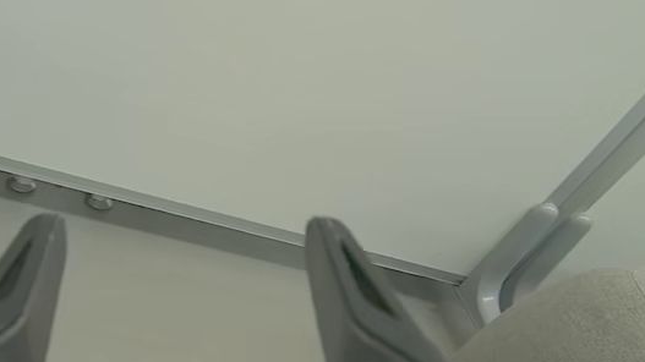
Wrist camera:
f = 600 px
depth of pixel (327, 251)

Approximately 3.8 in.

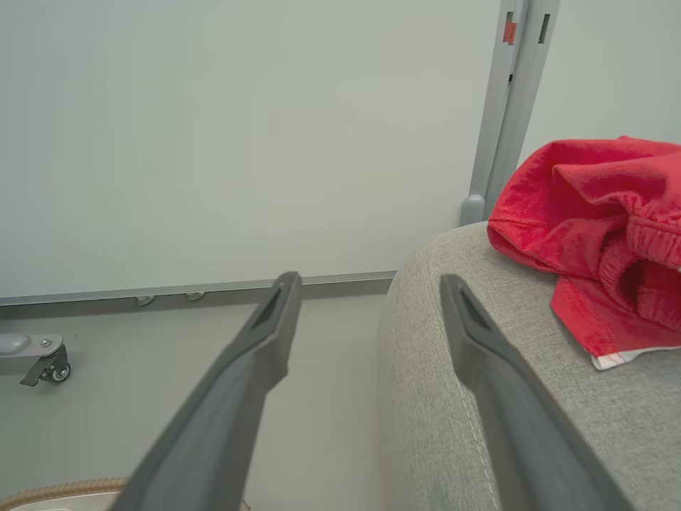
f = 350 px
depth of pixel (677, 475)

Approximately 5.4 in.

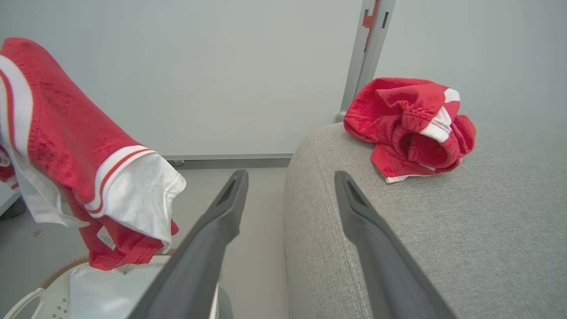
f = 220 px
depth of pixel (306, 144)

Approximately 15.3 in.

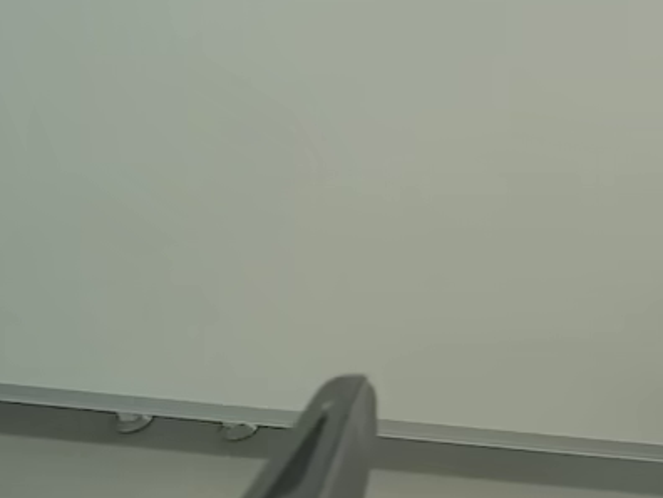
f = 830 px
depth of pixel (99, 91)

Approximately 26.0 in.

